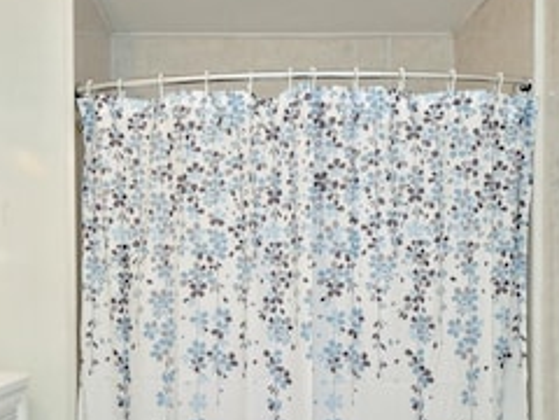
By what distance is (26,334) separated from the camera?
2421 mm

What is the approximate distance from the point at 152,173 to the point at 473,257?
3.28 feet

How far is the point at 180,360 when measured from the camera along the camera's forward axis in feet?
7.71

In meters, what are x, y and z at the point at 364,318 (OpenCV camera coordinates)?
(0.25, 0.33, 2.38)

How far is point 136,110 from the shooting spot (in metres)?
2.44

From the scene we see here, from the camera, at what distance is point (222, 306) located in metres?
2.37

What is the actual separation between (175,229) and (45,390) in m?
0.66

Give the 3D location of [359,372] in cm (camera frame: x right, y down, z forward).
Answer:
(24, 49, 237)

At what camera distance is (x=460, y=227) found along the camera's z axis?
7.99ft

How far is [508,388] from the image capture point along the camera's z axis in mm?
2449

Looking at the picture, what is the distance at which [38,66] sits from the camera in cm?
253

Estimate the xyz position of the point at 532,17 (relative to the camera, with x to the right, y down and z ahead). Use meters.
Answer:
(0.79, -0.59, 2.66)

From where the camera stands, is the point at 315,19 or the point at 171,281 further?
the point at 315,19

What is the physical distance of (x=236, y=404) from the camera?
92.6 inches

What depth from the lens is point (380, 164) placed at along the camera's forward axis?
2.43 m

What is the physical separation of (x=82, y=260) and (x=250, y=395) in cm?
67

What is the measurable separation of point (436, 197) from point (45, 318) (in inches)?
49.6

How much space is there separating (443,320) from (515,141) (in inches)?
23.2

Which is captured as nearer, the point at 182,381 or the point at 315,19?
the point at 182,381

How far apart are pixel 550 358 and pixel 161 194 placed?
4.16ft
